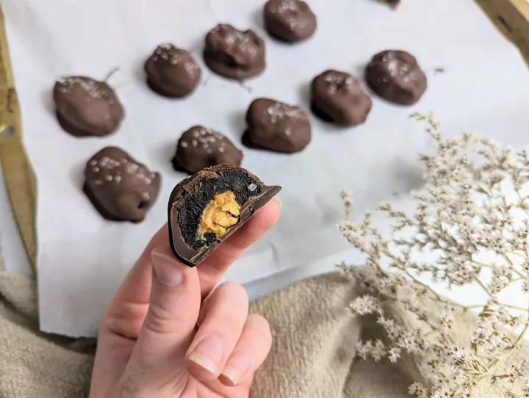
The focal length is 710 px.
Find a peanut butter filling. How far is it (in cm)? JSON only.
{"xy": [220, 214], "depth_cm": 23.9}
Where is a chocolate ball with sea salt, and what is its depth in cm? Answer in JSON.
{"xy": [120, 185], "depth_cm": 36.4}
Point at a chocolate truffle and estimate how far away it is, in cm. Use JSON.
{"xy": [212, 208], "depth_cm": 23.9}
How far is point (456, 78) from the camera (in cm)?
43.4
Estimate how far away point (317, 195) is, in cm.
39.2
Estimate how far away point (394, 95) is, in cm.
42.1
